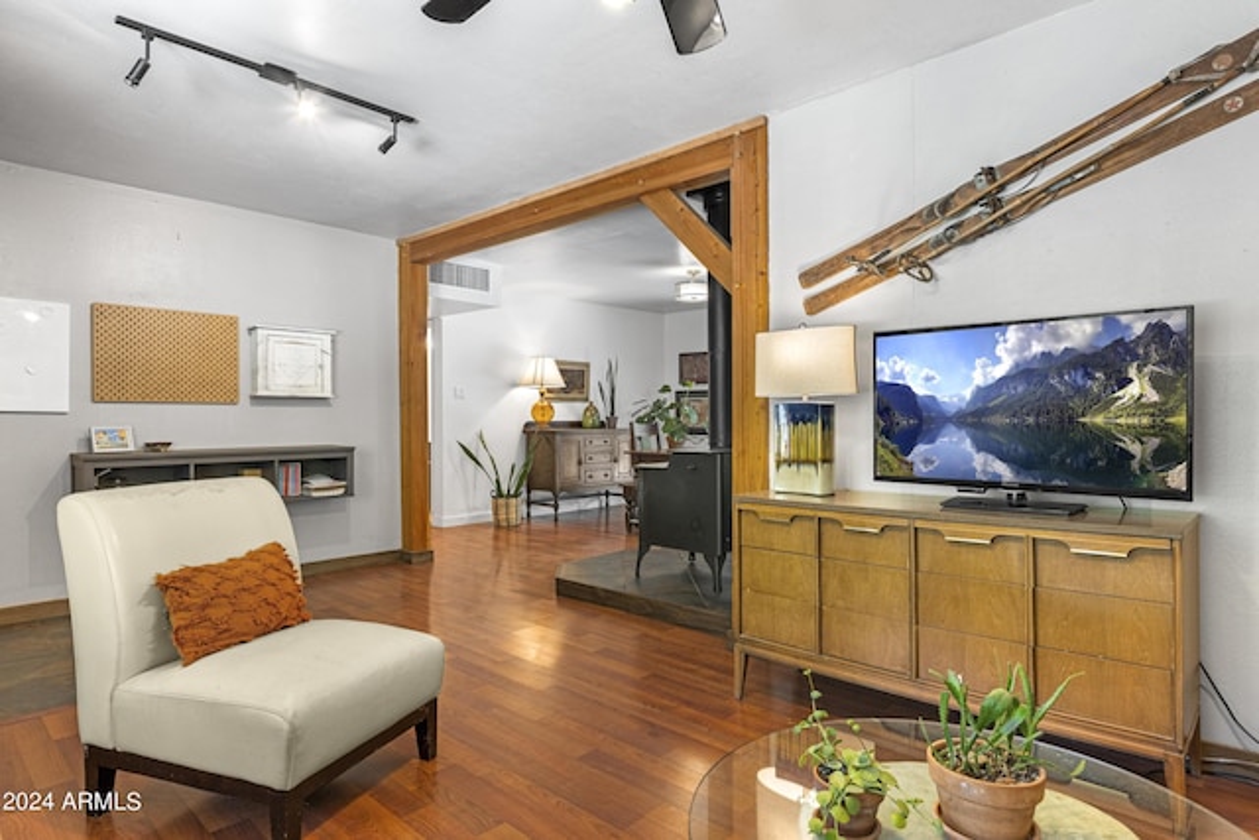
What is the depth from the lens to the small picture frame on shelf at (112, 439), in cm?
419.9
